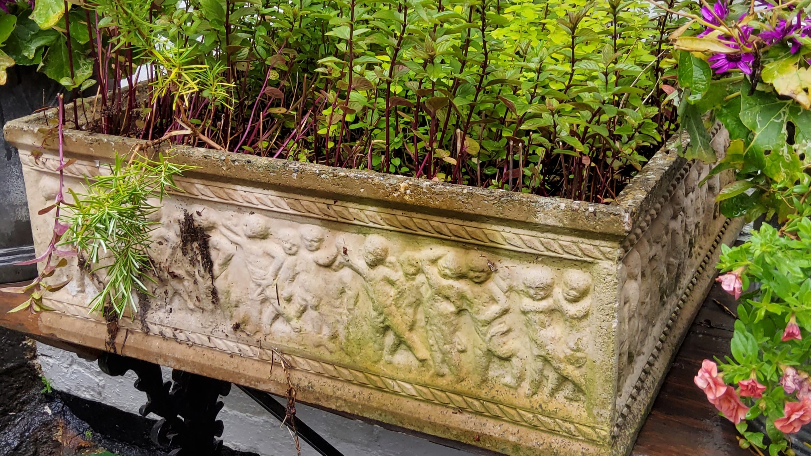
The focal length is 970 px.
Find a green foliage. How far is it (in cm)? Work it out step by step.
Position in the image: (119, 226)
Edge pixels: (101, 310), (137, 157)
Apparent size = sqrt((137 - 101)^2 + (310 - 157)^2) = 157 px
Physical size: about 14.8 cm
Depth = focal length * physical size / apparent size = 970 * 14.8 / 157 = 91.4 cm
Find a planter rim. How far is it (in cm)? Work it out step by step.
Position in the image: (386, 183)
Edge pixels: (4, 134), (654, 208)
Apparent size = sqrt((654 - 4)^2 + (208 - 134)^2) = 654 px
Physical size: about 56.4 cm
Depth = focal length * physical size / apparent size = 970 * 56.4 / 654 = 83.7 cm
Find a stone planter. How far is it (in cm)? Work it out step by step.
Position in the image: (411, 293)
Edge pixels: (34, 238), (684, 328)
Apparent size = sqrt((684 - 34)^2 + (328 - 238)^2) = 656 px
Physical size: about 59.2 cm
Depth = focal length * physical size / apparent size = 970 * 59.2 / 656 = 87.5 cm
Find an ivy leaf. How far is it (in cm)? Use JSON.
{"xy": [810, 75], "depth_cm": 70.6}
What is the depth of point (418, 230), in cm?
83.3
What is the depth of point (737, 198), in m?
0.82
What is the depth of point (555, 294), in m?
0.80
